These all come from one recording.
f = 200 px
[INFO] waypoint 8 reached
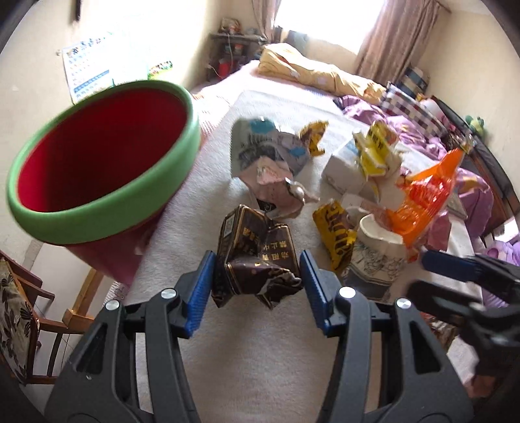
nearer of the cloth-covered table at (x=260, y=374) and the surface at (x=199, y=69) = the cloth-covered table at (x=260, y=374)
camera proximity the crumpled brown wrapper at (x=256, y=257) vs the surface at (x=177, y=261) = the crumpled brown wrapper at (x=256, y=257)
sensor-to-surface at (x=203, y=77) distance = 84.8 in
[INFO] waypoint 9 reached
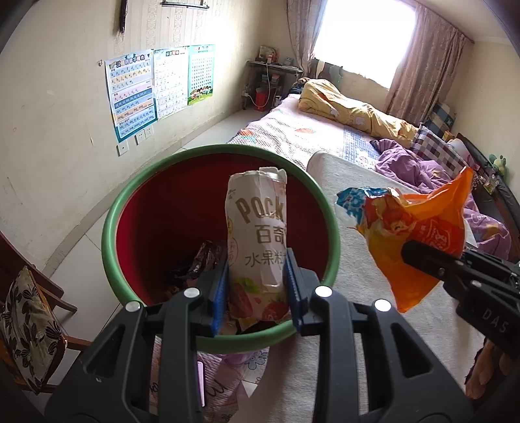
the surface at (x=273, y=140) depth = 41.0 in
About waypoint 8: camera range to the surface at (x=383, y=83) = 74.7 in
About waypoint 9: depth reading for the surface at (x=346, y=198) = 6.5 in
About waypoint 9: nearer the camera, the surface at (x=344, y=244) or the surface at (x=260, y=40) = the surface at (x=344, y=244)
